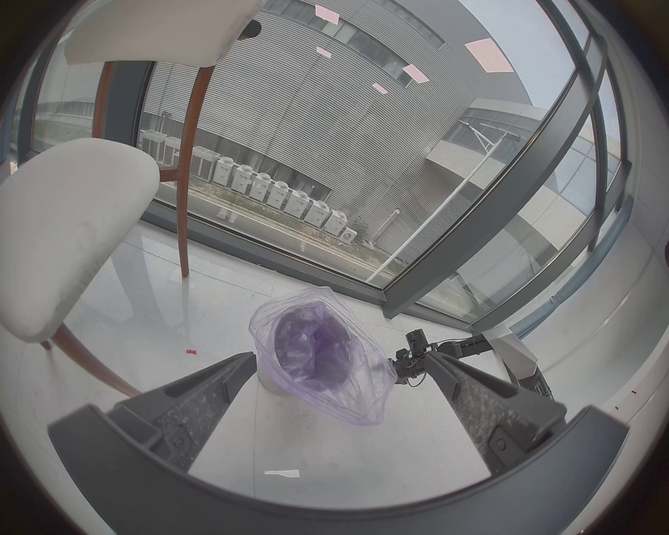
The photo places pixel (x=294, y=260) at a depth of 81.8 centimeters.
Comparing how far pixel (x=481, y=317) and pixel (x=242, y=281) are from the camera, the nearer is pixel (x=242, y=281).
From the viewpoint of this photo, pixel (x=333, y=429) is 46.0 centimeters away.
From where the picture was taken, pixel (x=243, y=394) is about 41.1 centimeters away.
The range from the camera to pixel (x=493, y=293) is 129.3 centimeters.
The scene depth at pixel (x=274, y=219) is 68.9 centimeters.
